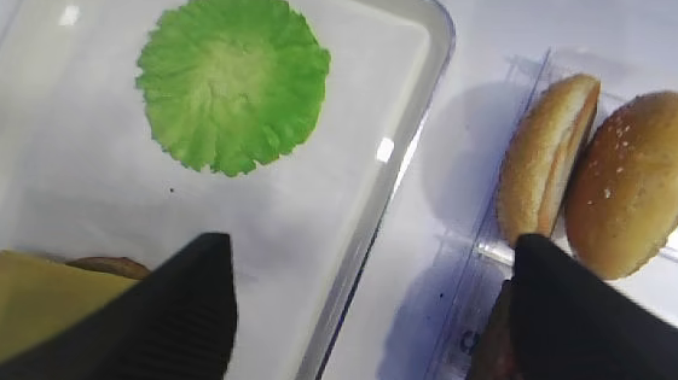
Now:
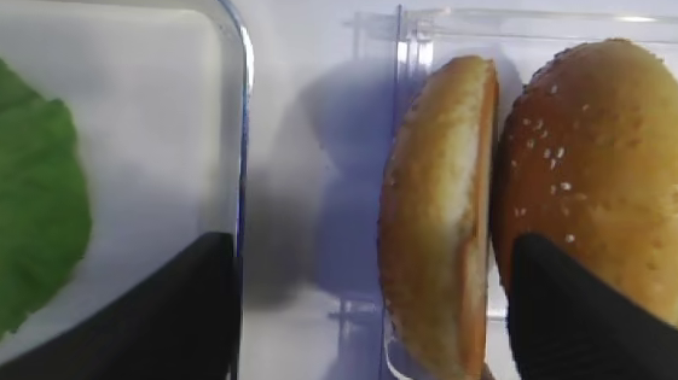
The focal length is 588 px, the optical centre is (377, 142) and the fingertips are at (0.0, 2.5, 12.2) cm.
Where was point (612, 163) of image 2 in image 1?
[654, 133]
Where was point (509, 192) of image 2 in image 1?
[588, 156]
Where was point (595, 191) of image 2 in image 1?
[641, 145]
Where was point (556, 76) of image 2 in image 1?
[635, 100]
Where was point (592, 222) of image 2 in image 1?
[635, 160]
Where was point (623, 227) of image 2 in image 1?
[651, 163]
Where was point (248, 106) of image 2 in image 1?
[439, 79]
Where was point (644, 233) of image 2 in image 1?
[662, 168]
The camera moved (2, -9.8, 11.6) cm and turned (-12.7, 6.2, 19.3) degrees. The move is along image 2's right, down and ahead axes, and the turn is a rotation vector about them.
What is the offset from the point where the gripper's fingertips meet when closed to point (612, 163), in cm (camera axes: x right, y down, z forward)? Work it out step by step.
Match in image 1: (654, 133)
Lens distortion: small
With the camera's turn undone = (654, 133) rotated by (12.7, -6.2, -19.3) degrees = (551, -76)
Parallax in y = -76 − 163 = -239 px
Pixels from centre = -76 − 142 = -218 px
Depth = (focal length × move down − pixels from centre × move ahead) ÷ parallax = (588 × (-9.8) − (-218) × 11.6) ÷ (-239) = (-5762.4 − (-2528.8)) ÷ (-239) = -3233.6 ÷ (-239) = 13.5 cm
Right of the camera = (x − centre x) × depth ÷ focal length = (612 − 377) × 13.5 ÷ 588 = 5.4 cm
Down from the camera = (y − centre y) × depth ÷ focal length = (163 − 142) × 13.5 ÷ 588 = 0.5 cm
From the fingertips = (right, down, depth) − fingertips = (5.4, 0.5, 13.5) − (0.0, 2.5, 12.2) = (5.4, -2.0, 1.3) cm
Is that point where the fingertips would close? no
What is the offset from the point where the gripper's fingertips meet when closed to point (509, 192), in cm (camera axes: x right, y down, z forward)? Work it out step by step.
Match in image 1: (588, 156)
Lens distortion: small
With the camera's turn undone = (588, 156) rotated by (12.7, -6.2, -19.3) degrees = (496, -33)
Parallax in y = -33 − 192 = -225 px
Pixels from centre = -33 − 142 = -175 px
Depth = (focal length × move down − pixels from centre × move ahead) ÷ parallax = (588 × (-9.8) − (-175) × 11.6) ÷ (-225) = (-5762.4 − (-2030)) ÷ (-225) = -3732.4 ÷ (-225) = 16.6 cm
Right of the camera = (x − centre x) × depth ÷ focal length = (509 − 377) × 16.6 ÷ 588 = 3.7 cm
Down from the camera = (y − centre y) × depth ÷ focal length = (192 − 142) × 16.6 ÷ 588 = 1.4 cm
From the fingertips = (right, down, depth) − fingertips = (3.7, 1.4, 16.6) − (0.0, 2.5, 12.2) = (3.7, -1.1, 4.4) cm
Is that point where the fingertips would close? no
